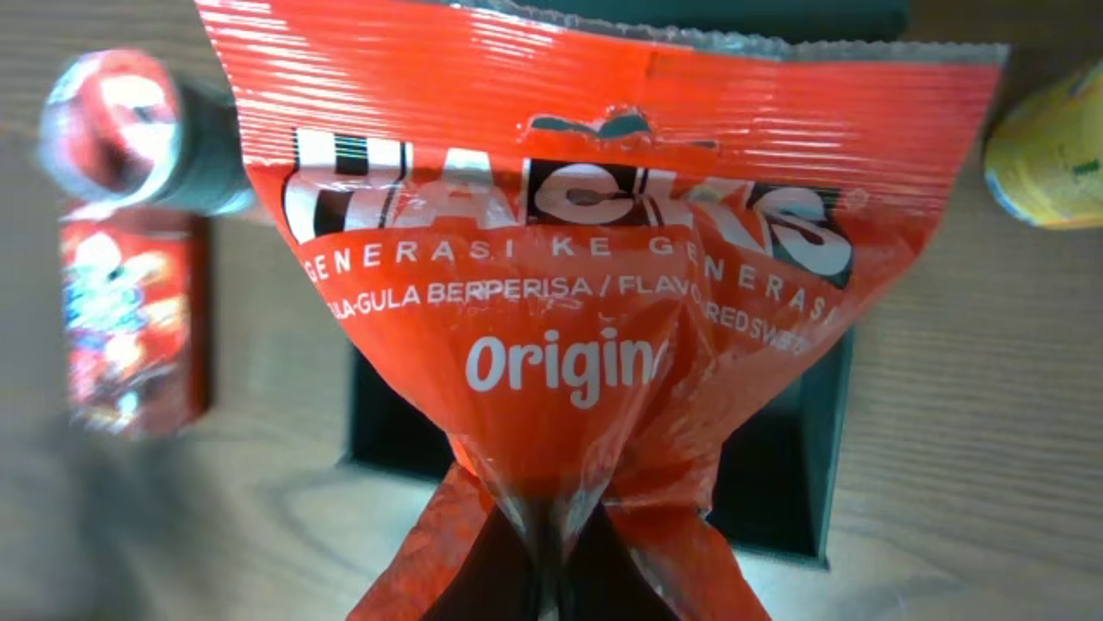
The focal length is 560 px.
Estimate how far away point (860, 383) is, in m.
0.256
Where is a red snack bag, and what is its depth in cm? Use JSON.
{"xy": [131, 252], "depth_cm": 31.6}
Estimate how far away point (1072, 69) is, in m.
0.226
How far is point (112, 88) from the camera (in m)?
0.243
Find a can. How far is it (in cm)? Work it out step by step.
Pixel: (1043, 154)
Edge pixels: (1043, 90), (1043, 226)
Apparent span = 226 - 90 = 136 px
Actual span ≈ 5.1 cm
Distance = focal length · actual span / apparent span = 560 · 5.1 / 136 = 21.0 cm
